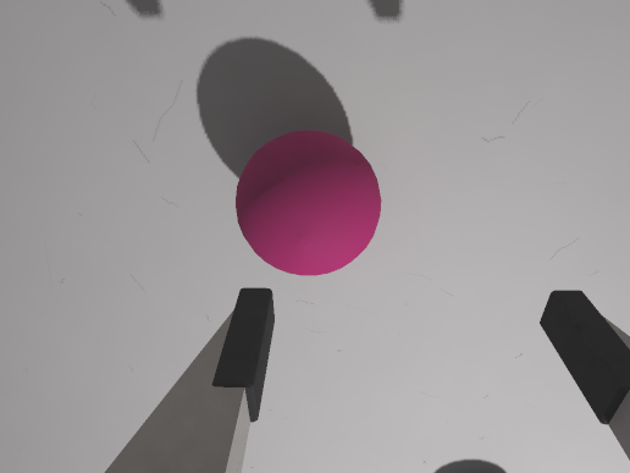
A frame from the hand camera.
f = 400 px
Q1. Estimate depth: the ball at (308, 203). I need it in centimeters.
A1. 13 centimeters

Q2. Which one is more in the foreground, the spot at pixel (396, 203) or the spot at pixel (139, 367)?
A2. the spot at pixel (396, 203)

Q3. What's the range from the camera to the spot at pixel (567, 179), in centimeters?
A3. 18 centimeters

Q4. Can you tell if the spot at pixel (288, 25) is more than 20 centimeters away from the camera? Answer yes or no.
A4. no

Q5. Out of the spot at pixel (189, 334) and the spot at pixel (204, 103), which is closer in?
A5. the spot at pixel (204, 103)

